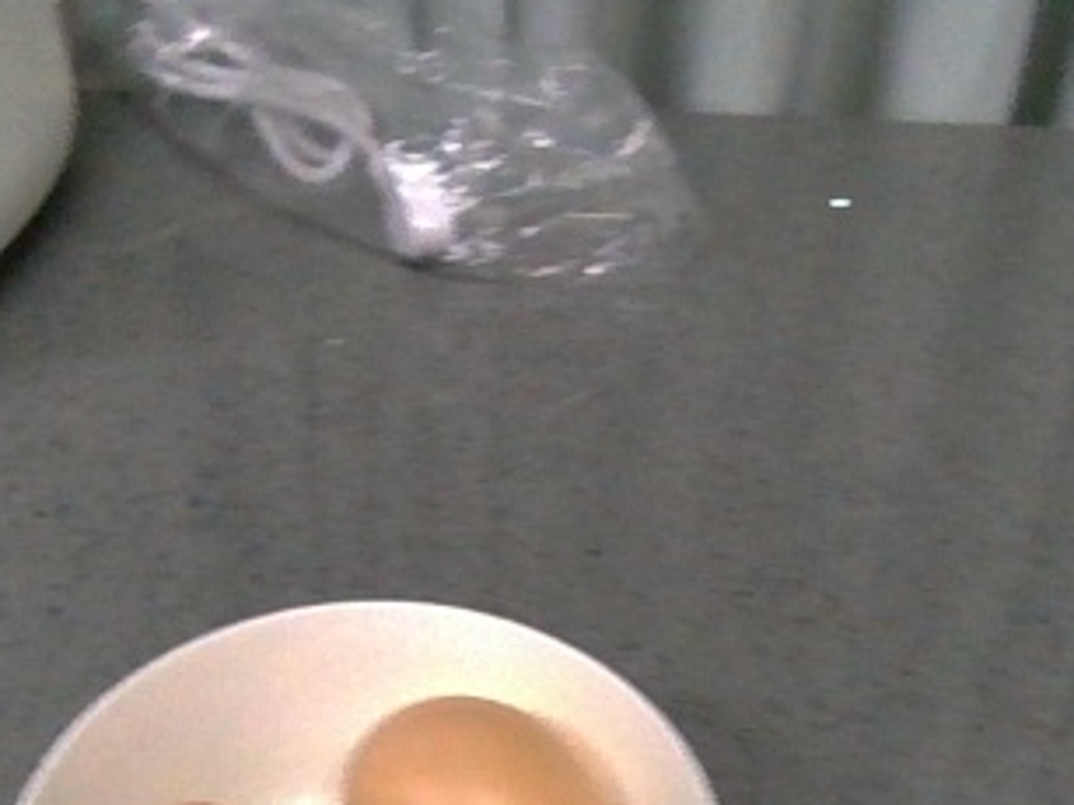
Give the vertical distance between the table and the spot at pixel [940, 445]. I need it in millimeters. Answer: 0 millimeters
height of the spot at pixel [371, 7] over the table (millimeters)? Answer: 55 millimeters
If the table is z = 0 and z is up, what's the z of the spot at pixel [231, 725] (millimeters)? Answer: 34 millimeters
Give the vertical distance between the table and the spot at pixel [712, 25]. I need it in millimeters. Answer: 33 millimeters
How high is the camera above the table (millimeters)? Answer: 228 millimeters
